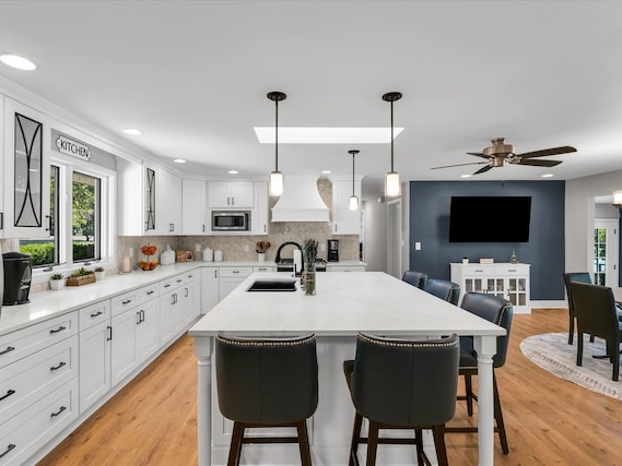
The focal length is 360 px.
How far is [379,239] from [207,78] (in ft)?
24.0

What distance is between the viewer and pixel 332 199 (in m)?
6.15

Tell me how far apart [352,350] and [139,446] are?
61.0 inches

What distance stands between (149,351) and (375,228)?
21.8 ft

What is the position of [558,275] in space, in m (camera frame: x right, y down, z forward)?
(4.56, 0.79, 6.78)

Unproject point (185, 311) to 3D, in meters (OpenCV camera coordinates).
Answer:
(-1.72, 1.07, 4.84)

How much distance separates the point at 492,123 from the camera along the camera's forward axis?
323cm

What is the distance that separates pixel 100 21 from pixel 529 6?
1904mm

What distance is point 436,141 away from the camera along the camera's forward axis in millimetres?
3795

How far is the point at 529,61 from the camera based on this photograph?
207cm

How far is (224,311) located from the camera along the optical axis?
6.97 ft

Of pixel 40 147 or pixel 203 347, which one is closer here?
pixel 203 347

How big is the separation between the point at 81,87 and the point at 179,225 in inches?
136

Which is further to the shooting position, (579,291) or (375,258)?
(375,258)

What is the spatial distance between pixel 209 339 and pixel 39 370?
1.15 m

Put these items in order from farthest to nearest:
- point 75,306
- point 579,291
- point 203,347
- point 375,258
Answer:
point 375,258 > point 579,291 > point 75,306 > point 203,347

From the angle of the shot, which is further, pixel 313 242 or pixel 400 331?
pixel 313 242

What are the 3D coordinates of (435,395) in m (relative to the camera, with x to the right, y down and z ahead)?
(0.53, 0.69, 1.54)

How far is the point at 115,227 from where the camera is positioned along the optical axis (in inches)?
164

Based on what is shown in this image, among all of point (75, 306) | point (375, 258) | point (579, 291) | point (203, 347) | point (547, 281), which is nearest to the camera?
point (203, 347)

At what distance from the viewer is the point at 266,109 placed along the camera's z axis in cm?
281

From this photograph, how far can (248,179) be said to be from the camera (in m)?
6.01

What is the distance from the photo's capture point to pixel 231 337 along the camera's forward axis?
1.58m
